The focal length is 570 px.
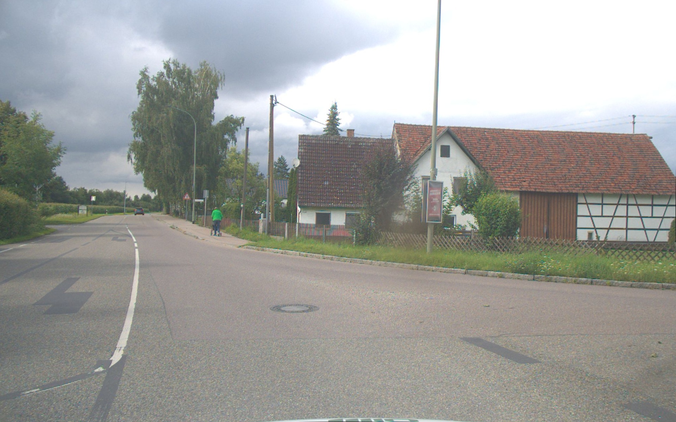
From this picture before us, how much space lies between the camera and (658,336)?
23.4 feet

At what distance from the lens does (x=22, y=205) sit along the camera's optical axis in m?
29.4

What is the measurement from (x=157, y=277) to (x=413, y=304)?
657 centimetres

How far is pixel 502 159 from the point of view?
42259mm

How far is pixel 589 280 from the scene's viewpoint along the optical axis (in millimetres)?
13269

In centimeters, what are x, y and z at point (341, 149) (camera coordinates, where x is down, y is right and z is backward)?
(-416, -15, -4286)

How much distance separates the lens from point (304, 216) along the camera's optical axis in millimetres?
39210

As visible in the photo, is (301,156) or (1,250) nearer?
(1,250)

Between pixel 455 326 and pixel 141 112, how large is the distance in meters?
69.2

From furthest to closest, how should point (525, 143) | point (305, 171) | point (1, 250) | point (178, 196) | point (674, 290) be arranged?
point (178, 196) → point (525, 143) → point (305, 171) → point (1, 250) → point (674, 290)

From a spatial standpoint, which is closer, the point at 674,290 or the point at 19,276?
the point at 674,290

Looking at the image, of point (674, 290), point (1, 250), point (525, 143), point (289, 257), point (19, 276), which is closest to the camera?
point (674, 290)

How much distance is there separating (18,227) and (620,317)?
96.1ft

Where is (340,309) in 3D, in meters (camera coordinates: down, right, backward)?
(1.53, -0.05, -8.94)

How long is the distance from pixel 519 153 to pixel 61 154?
31.3 metres

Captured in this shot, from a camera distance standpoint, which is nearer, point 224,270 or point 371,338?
point 371,338

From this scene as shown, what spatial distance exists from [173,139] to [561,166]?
4315 centimetres

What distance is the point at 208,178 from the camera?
69.7 m

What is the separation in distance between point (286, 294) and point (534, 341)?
15.8 feet

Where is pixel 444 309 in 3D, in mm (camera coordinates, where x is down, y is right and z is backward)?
(1529, 1576, -8917)

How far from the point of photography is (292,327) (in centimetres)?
757

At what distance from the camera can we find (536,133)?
148 feet

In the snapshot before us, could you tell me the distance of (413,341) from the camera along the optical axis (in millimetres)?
6818
